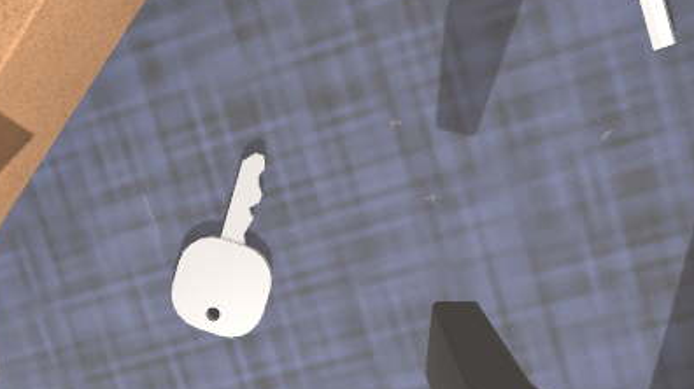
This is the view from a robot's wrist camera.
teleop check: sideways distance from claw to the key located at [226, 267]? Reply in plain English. The lateral move that lines the hand up with the key located at [226, 267] is 0.2 centimeters right.
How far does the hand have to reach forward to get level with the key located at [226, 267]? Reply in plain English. Ignoring sideways offset, the key located at [226, 267] is ahead of the fingertips along the gripper's axis by 4.6 centimeters.
